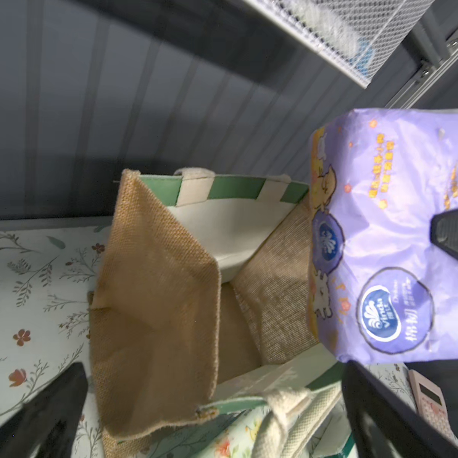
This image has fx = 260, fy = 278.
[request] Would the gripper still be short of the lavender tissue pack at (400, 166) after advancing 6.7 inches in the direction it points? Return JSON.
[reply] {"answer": false}
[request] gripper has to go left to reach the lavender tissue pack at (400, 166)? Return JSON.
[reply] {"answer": false}
